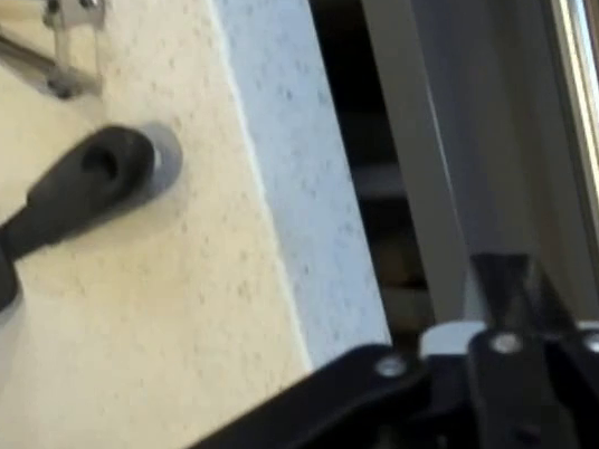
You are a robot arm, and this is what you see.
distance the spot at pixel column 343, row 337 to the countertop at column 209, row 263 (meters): 0.05
